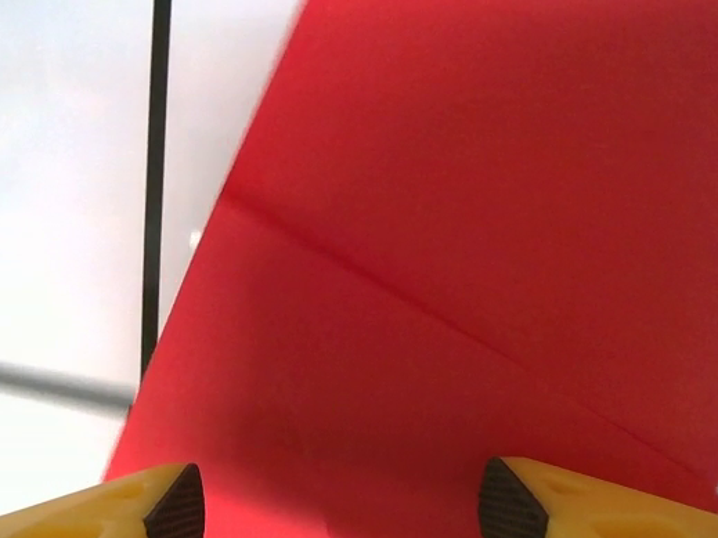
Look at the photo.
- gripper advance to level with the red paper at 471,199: 19 mm.
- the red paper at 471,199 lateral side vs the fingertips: Right.
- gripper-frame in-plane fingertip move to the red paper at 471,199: Right 21 mm and up 45 mm.
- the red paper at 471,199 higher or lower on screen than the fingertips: Higher.
